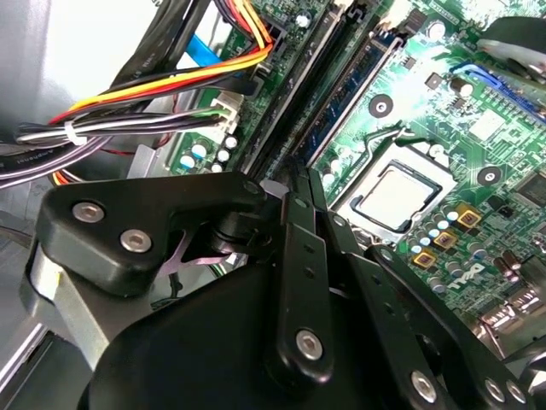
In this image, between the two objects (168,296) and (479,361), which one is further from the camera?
(168,296)

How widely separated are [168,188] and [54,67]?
0.480 feet

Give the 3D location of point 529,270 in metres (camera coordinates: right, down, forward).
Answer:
(0.163, 0.043, 0.212)

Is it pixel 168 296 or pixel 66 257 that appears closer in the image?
pixel 66 257

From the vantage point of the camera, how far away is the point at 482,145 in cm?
17.5

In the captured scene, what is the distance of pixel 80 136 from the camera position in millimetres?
124

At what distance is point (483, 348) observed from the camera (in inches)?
3.72

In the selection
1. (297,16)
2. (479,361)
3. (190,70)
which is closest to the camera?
(479,361)

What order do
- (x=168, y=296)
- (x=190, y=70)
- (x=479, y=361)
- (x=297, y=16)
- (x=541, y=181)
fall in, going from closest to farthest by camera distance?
(x=479, y=361), (x=190, y=70), (x=297, y=16), (x=541, y=181), (x=168, y=296)

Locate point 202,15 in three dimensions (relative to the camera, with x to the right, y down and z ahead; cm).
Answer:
(-2.3, -6.2, 11.1)

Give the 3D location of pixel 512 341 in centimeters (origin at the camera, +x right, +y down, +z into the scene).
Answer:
(16.3, 9.4, 22.6)

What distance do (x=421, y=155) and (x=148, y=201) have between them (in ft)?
0.468

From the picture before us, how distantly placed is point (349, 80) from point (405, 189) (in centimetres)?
6.9

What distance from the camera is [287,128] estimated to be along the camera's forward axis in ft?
0.567

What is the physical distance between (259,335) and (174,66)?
98 millimetres

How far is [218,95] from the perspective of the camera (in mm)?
153

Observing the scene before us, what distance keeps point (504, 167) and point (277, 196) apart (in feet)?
0.437

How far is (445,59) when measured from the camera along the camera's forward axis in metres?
0.154

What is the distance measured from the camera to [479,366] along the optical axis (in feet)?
0.281

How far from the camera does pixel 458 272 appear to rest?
0.702ft

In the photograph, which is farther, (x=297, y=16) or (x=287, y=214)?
(x=297, y=16)

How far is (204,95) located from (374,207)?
112 mm

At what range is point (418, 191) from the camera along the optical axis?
0.611 ft
